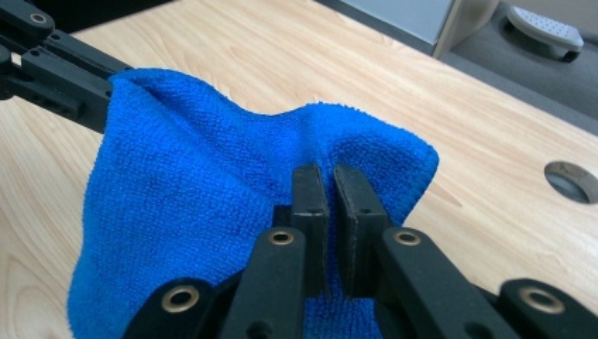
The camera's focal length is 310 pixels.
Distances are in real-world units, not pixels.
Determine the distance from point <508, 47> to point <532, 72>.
It comes to 213 mm.
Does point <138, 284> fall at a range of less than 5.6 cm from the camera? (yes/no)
no
